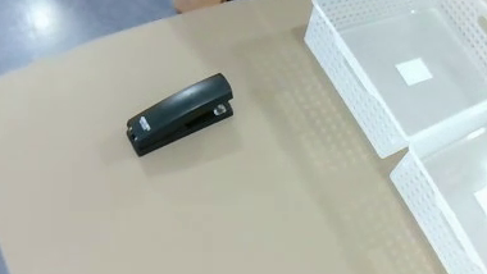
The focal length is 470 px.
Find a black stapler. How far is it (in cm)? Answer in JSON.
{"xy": [181, 114], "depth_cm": 46.0}
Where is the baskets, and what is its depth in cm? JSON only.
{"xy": [449, 228], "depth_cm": 48.6}
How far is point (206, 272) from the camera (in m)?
0.453
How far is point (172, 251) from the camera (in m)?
0.451
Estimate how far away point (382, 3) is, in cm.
61.9
